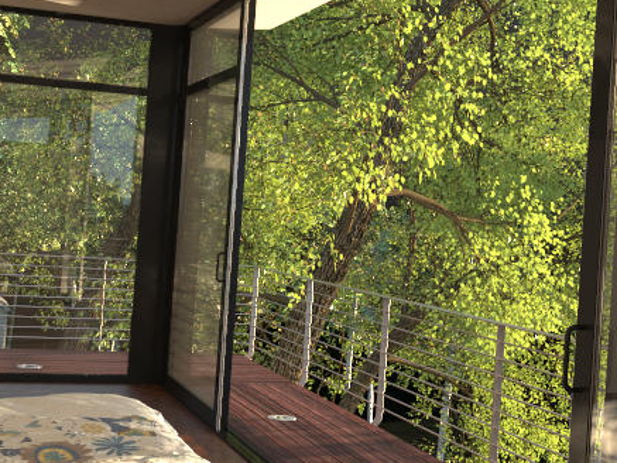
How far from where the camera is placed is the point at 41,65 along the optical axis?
28.0 ft

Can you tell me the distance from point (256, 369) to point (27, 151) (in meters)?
2.56

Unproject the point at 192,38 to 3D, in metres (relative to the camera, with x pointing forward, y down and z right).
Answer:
(8.41, -1.29, -0.77)

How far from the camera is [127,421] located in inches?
144

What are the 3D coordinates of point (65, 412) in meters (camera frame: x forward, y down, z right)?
(3.88, 0.55, -0.73)

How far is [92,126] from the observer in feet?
28.3

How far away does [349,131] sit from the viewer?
420 inches

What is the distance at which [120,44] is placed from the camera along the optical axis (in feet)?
28.4

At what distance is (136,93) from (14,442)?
18.1 ft

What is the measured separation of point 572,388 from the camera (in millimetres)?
3053

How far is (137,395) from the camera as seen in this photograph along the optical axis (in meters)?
8.20

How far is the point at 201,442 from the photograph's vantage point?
21.9ft

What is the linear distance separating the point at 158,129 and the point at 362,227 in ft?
13.5

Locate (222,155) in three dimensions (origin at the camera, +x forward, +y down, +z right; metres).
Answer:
(7.29, -0.44, -0.49)

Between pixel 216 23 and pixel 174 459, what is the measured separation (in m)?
4.89

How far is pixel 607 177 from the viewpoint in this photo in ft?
9.84
